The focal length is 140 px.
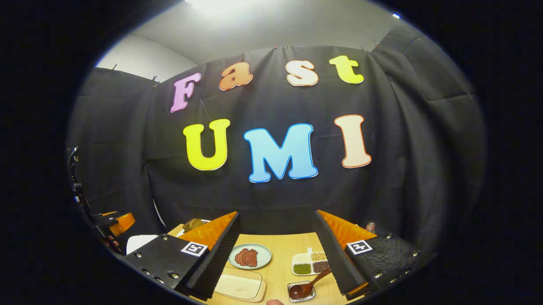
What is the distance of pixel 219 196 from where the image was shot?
0.732 m

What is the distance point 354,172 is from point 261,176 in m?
0.485

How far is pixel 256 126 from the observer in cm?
72.9

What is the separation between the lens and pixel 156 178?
0.778m

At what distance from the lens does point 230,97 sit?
0.758 meters

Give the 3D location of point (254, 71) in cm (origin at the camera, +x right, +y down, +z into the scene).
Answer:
(-11.0, -58.0, 76.3)

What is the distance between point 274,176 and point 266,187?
76mm

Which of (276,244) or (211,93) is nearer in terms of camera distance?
(276,244)

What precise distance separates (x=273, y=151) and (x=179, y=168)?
614 millimetres

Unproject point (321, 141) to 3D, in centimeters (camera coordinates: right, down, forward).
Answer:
(25.1, -6.6, 67.9)

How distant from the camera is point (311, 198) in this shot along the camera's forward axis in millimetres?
664

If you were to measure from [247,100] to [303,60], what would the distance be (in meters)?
0.502

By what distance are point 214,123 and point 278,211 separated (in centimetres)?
65.4

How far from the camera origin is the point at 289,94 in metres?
0.725

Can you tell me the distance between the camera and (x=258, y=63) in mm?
770

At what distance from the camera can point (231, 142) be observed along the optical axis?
73.7 centimetres

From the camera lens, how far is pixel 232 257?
465mm

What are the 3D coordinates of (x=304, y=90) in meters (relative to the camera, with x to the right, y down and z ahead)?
(0.187, -0.403, 0.718)

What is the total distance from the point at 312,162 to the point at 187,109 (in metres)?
0.859

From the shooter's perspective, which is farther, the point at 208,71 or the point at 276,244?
the point at 208,71
